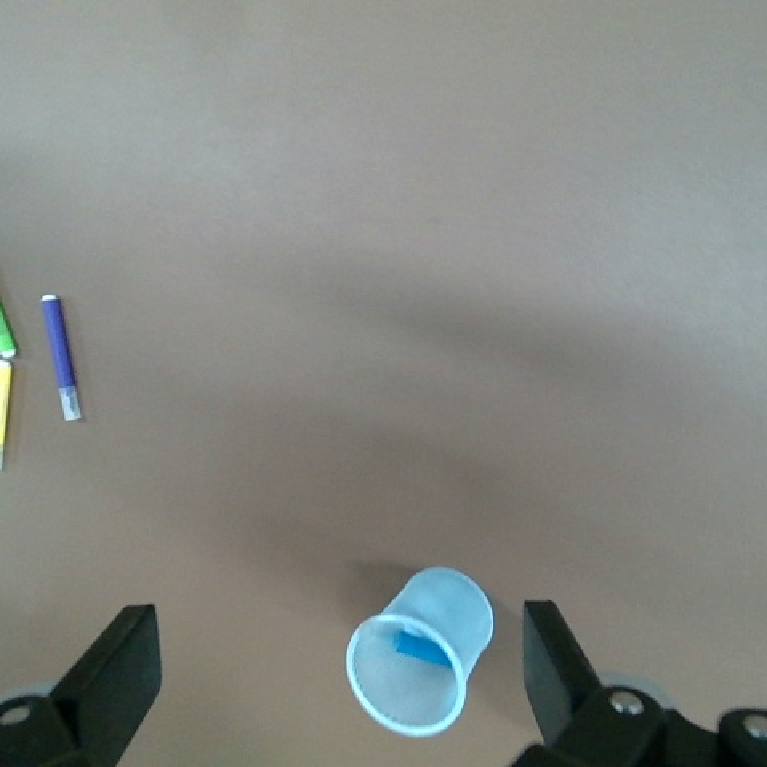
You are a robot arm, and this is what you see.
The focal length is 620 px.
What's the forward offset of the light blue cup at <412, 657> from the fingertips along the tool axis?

Approximately 31.0cm

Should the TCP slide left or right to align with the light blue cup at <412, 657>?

Right

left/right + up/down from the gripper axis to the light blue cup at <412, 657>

Right by 3.8cm and down by 19.4cm

